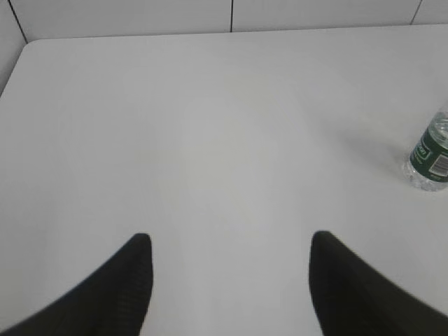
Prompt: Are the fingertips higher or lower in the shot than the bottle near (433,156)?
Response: Lower.

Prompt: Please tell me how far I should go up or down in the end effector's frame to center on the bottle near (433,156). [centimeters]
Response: down 7

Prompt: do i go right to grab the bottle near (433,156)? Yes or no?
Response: Yes.

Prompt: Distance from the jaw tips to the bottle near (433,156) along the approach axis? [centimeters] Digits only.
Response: 29

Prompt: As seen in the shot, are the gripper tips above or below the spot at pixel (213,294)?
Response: Above.

